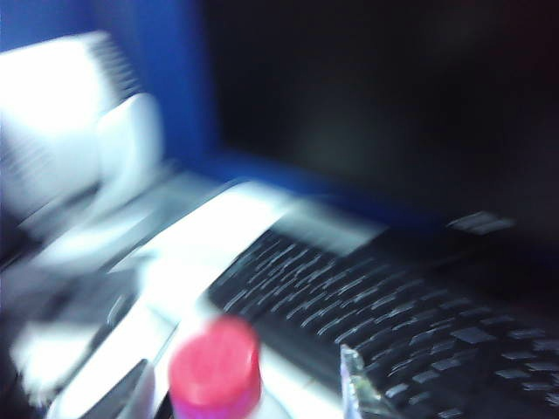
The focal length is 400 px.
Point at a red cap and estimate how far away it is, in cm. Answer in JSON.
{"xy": [214, 373], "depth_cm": 13.3}
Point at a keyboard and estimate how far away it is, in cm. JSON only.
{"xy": [445, 357], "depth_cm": 34.9}
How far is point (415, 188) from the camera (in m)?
0.340
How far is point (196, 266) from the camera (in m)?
0.495
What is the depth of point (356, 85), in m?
0.320
